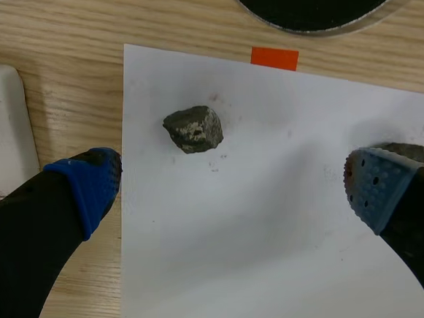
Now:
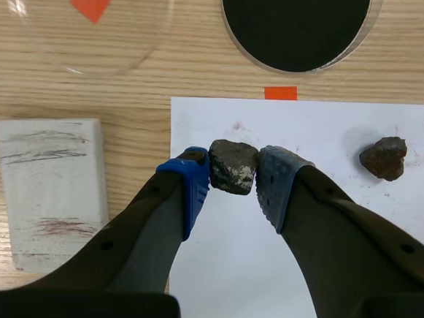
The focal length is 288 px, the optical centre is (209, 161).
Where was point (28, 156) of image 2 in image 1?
out of view
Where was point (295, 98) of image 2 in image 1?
[294, 68]
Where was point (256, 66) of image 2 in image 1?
[244, 14]
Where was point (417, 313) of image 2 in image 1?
on the gripper
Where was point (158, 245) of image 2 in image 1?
on the gripper
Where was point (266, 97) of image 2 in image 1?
[252, 61]
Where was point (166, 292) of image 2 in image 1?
[115, 266]
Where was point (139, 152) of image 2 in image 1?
[75, 116]
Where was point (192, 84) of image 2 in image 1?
[147, 30]
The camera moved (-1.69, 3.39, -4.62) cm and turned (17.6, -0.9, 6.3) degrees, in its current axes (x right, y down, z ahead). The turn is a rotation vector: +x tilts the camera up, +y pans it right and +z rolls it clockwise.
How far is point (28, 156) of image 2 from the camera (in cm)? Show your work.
In image 1: out of view, so can't triangulate
Depth by eye ~ 17.2 cm
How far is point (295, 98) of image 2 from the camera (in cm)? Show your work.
In image 1: (294, 68)
Lens distortion: small
Corrected for the turn = (294, 68) rotated by (-17.6, 0.9, -6.3) degrees = (289, 151)
Parallax in y = 151 - 98 = 53 px
Pixels from centre = 151 - 161 = -10 px
Depth = (focal length * move down - pixels from centre * move ahead) / parallax = (288 * 3.39 - (-10) * (-4.62)) / 53 = (976.32 - 46.2) / 53 = 930.12 / 53 = 17.5 cm
